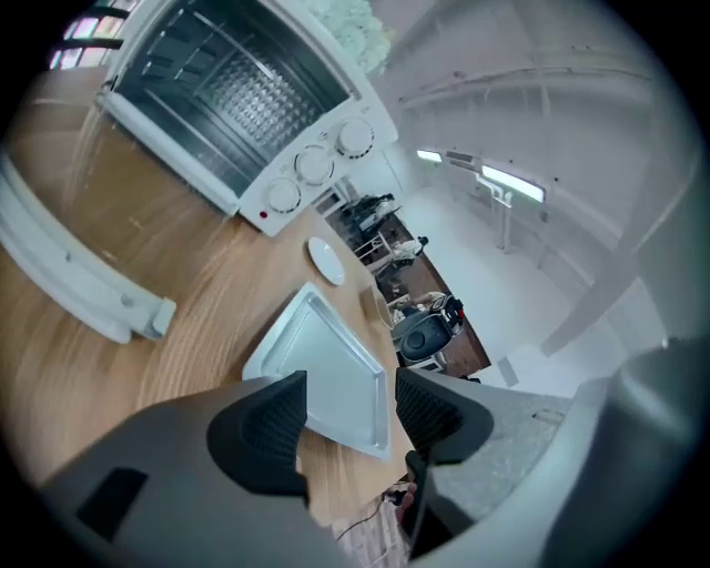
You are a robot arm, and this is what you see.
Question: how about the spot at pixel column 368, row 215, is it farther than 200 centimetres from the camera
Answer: Yes.

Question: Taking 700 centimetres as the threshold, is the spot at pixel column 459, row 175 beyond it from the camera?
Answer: No.

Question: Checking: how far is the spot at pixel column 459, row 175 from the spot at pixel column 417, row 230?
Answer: Roughly 171 centimetres.

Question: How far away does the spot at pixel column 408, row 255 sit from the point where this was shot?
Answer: Roughly 310 centimetres.

